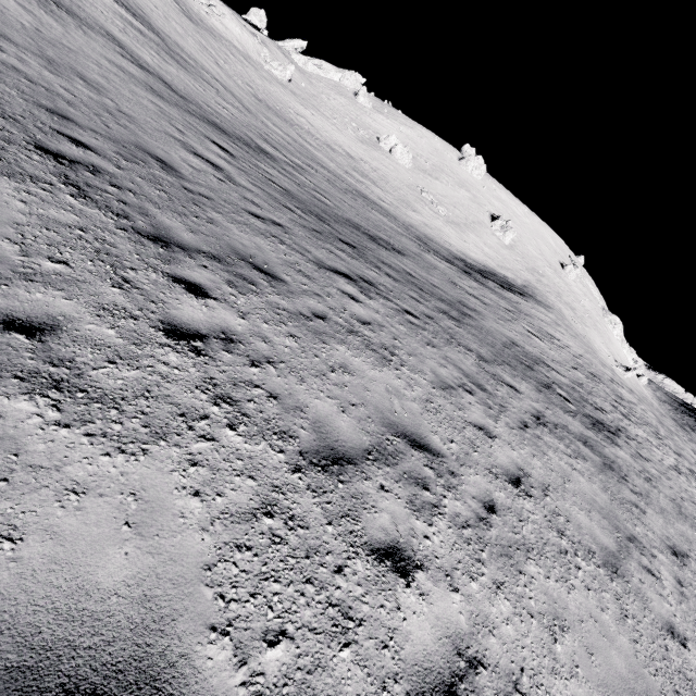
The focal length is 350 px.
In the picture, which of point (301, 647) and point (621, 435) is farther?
point (621, 435)

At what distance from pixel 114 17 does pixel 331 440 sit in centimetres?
2629

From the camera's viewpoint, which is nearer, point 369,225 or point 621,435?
point 621,435

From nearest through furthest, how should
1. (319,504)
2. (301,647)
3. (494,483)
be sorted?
(301,647) → (319,504) → (494,483)

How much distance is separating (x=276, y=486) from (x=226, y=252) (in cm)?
448

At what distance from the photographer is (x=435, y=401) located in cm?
654

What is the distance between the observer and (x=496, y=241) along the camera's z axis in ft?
207

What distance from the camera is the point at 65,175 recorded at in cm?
508

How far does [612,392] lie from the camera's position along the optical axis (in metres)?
22.2

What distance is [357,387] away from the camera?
530 cm

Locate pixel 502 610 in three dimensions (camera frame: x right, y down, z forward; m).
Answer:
(1.69, 2.86, 3.79)

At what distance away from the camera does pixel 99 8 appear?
17.7 metres

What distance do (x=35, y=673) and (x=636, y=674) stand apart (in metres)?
6.28

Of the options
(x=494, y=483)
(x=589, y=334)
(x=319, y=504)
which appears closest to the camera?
(x=319, y=504)

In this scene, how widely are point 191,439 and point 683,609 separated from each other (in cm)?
920

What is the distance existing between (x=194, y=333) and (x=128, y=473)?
1.90m

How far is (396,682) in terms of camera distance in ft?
8.68

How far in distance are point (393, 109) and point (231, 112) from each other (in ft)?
241

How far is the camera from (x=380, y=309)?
28.6ft

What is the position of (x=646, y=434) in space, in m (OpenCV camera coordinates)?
(15.87, 4.60, 18.50)

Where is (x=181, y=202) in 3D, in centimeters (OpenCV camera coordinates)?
(-324, -281, 675)

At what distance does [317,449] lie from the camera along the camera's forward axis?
152 inches

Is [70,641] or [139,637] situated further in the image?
[139,637]
